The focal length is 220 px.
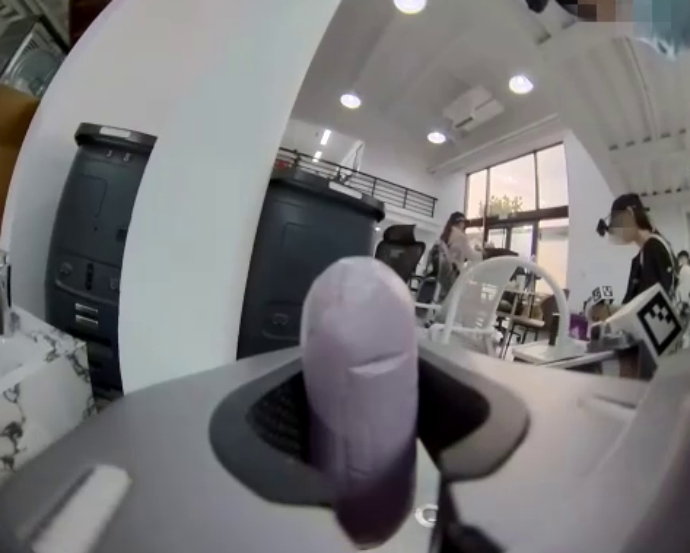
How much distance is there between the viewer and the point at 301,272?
28.10 inches

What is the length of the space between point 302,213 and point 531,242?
5.28 metres

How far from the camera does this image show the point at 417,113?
4.29m

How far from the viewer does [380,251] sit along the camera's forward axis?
5.836 ft

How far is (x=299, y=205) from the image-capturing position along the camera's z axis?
67.4 cm

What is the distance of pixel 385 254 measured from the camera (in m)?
1.71

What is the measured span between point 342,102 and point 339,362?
5966 mm

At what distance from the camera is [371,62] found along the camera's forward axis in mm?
3188

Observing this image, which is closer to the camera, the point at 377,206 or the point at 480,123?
the point at 377,206

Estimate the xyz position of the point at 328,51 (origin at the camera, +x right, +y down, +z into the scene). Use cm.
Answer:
(-42.6, -458.4, 308.5)

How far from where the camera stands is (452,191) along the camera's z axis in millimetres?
5724

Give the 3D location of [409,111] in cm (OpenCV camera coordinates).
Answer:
(158.3, -406.5, 433.0)

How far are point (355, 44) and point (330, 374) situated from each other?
5.30 m

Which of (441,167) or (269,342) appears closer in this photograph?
(269,342)

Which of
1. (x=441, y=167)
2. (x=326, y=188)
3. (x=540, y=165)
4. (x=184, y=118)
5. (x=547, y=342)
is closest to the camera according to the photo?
(x=184, y=118)

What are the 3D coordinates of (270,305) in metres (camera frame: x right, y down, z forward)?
(-0.233, 0.095, 0.683)

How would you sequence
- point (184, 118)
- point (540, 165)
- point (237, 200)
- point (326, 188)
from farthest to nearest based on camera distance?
point (540, 165) → point (326, 188) → point (237, 200) → point (184, 118)

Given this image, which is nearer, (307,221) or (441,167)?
(307,221)

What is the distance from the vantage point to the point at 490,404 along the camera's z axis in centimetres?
5.6

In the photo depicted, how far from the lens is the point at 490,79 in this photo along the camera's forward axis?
2.64 metres

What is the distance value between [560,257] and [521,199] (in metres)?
1.62

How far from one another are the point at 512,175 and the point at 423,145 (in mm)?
2724

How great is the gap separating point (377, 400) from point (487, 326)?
0.95m
